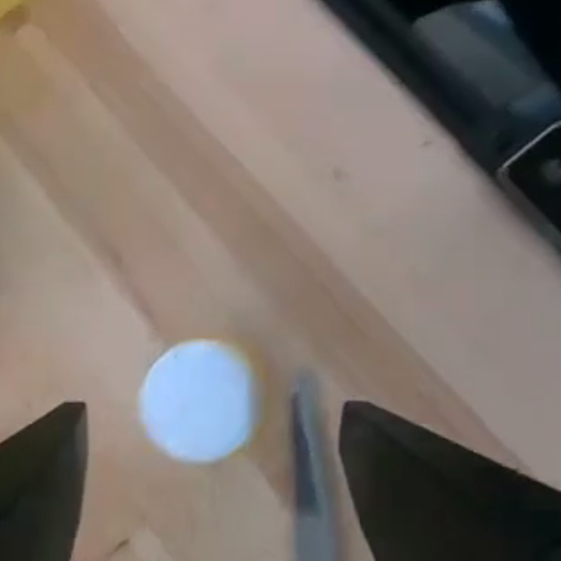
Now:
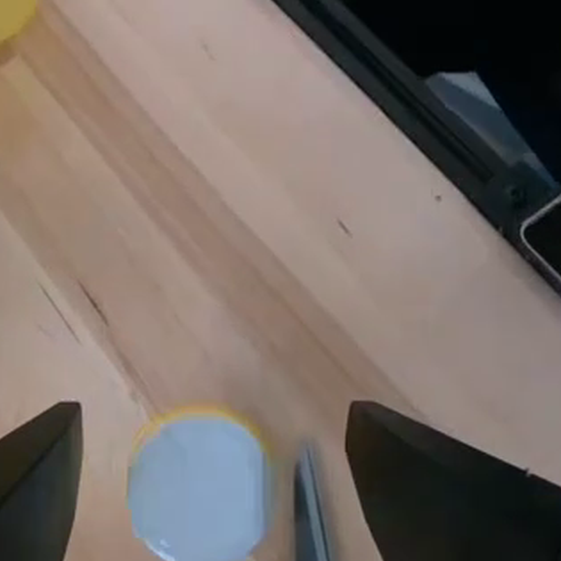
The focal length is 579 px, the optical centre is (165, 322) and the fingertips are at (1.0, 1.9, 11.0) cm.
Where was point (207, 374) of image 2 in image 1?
[214, 311]
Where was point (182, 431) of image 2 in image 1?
[185, 358]
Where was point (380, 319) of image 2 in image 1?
[375, 262]
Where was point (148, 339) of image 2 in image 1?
[163, 284]
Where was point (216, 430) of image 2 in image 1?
[216, 355]
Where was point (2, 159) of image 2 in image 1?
[23, 121]
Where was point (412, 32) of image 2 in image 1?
out of view
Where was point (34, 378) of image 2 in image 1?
[62, 322]
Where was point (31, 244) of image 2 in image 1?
[53, 201]
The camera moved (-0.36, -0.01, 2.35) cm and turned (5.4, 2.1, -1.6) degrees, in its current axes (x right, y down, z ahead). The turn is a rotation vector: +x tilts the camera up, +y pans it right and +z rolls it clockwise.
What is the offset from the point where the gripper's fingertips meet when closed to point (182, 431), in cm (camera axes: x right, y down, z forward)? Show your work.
Same point in image 1: (185, 358)
Lens distortion: small
With the camera's turn undone = (185, 358) rotated by (-5.4, -2.1, 1.6) degrees = (162, 413)
Parallax in x = 162 - 182 = -20 px
Pixels from centre = 162 - 165 = -3 px
Depth = (focal length * move right - pixels from centre * move ahead) / parallax = (579 * (-0.36) - (-3) * 2.35) / (-20) = (-208.44 - (-7.05)) / (-20) = -201.39 / (-20) = 10.1 cm
Right of the camera = (x - centre x) * depth / focal length = (182 - 165) * 10.1 / 579 = 0.3 cm
Down from the camera = (y - centre y) * depth / focal length = (431 - 322) * 10.1 / 579 = 1.9 cm
From the fingertips = (right, down, depth) - fingertips = (0.3, 1.9, 10.1) - (1.0, 1.9, 11.0) = (-0.7, 0.0, -0.9) cm
Would the fingertips close on that exact spot? yes
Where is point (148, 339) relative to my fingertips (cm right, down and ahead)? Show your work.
Same point in image 1: (163, 284)
Lens distortion: small
With the camera's turn undone = (163, 284) rotated by (-5.4, -2.1, 1.6) degrees = (142, 338)
Parallax in x = 142 - 148 = -6 px, too small to triangulate
Depth by eye ~ 20.9 cm
Right of the camera = (x - centre x) * depth / focal length = (148 - 165) * 20.9 / 579 = -0.6 cm
Down from the camera = (y - centre y) * depth / focal length = (339 - 322) * 20.9 / 579 = 0.6 cm
From the fingertips = (right, down, depth) - fingertips = (-0.6, 0.6, 20.9) - (1.0, 1.9, 11.0) = (-1.6, -1.3, 9.9) cm
Would the fingertips close on that exact spot? no
